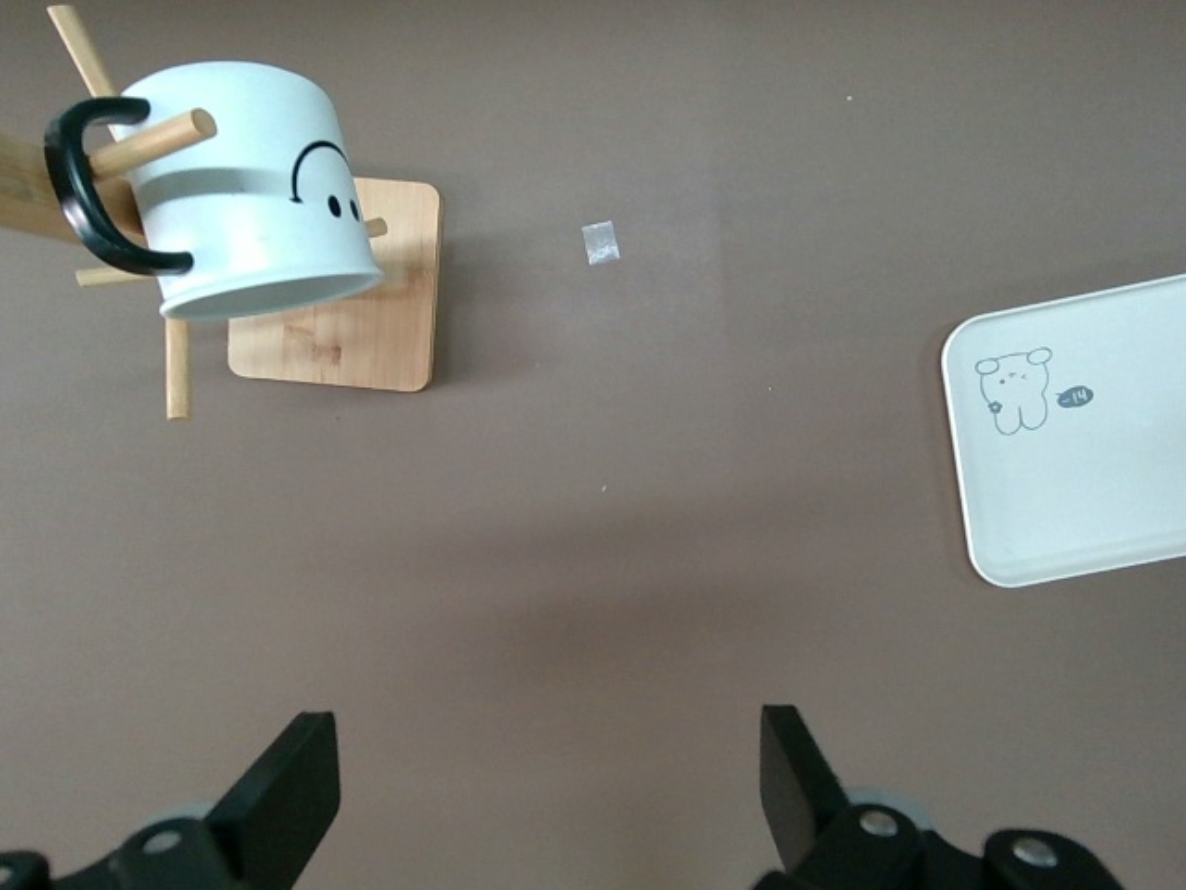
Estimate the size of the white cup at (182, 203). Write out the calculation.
Physical size ≈ 10.7 cm
Edges: (79, 234), (346, 156)
Size in the image = √((346 - 79)² + (234 - 156)²) = 278 px
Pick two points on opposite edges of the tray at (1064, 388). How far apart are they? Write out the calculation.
Physical size ≈ 21.8 cm
Edges: (1060, 301), (1100, 570)
Size in the image = √((1100 - 1060)² + (570 - 301)²) = 272 px
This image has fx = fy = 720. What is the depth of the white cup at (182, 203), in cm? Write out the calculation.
Distance from the camera = focal length × physical size / size in the image = 720 × 10.7 / 278 = 27.7 cm
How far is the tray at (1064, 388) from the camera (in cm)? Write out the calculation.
Distance from the camera = focal length × physical size / size in the image = 720 × 21.8 / 272 = 57.7 cm
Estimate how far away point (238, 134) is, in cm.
27.5
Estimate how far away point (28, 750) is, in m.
0.616
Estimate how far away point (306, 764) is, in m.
0.135
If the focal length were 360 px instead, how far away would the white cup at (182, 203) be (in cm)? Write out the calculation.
Distance from the camera = focal length × physical size / size in the image = 360 × 10.7 / 278 = 13.9 cm
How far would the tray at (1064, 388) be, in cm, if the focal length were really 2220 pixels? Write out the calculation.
Distance from the camera = focal length × physical size / size in the image = 2220 × 21.8 / 272 = 177.9 cm
